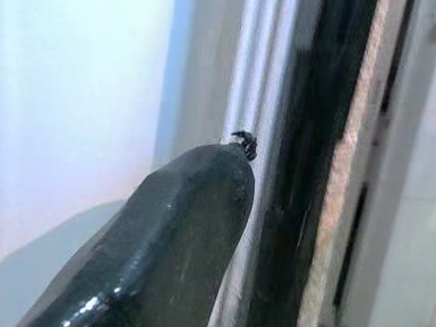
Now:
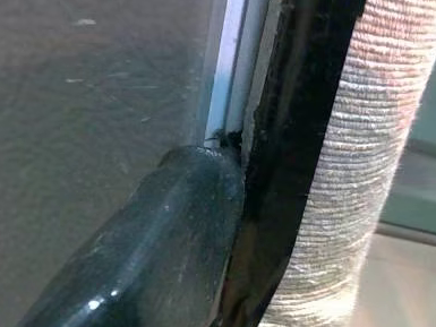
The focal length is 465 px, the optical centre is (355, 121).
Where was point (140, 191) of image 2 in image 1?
on the gripper
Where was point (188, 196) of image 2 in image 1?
on the gripper
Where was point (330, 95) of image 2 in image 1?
moved
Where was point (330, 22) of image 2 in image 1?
moved
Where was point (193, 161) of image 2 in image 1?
on the gripper
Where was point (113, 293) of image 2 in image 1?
on the gripper
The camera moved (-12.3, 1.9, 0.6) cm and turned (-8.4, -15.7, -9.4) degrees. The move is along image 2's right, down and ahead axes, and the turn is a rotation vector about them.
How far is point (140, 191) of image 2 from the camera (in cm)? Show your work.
Same point in image 1: it moves with the camera, so can't triangulate
Depth by eye ≈ 7.5 cm
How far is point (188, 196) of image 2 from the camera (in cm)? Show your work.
Same point in image 1: it moves with the camera, so can't triangulate
Depth by eye ≈ 7.5 cm
